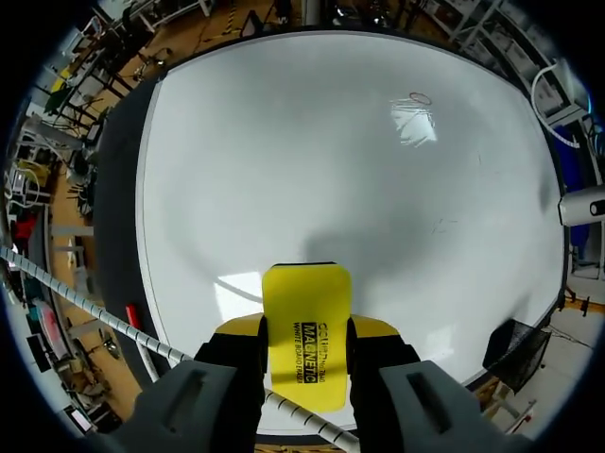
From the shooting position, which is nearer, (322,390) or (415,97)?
(322,390)

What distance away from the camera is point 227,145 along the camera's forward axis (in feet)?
0.60

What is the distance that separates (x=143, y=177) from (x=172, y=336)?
202 mm

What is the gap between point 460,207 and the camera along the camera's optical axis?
177 mm

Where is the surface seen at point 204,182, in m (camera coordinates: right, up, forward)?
(-0.106, 0.050, 0.182)

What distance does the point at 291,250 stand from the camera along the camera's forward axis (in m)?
0.18

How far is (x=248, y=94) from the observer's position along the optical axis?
0.608 ft

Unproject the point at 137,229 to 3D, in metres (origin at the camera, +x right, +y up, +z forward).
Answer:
(-0.212, 0.001, 0.182)

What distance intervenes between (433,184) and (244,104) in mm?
226

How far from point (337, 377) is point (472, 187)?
24.4cm

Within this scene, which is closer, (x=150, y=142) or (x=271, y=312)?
(x=271, y=312)

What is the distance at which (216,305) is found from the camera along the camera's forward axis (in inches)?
6.98

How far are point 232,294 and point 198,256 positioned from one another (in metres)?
0.05

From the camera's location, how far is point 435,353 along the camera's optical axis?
0.17 m

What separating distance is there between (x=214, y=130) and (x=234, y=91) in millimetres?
60

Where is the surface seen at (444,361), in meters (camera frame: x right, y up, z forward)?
(0.178, -0.170, 0.170)

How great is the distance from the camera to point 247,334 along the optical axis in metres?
0.07

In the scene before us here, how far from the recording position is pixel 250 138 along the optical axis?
0.600 feet

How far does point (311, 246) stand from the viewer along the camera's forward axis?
0.18 metres

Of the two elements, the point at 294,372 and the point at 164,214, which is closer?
the point at 294,372

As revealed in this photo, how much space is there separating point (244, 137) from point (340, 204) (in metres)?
0.12
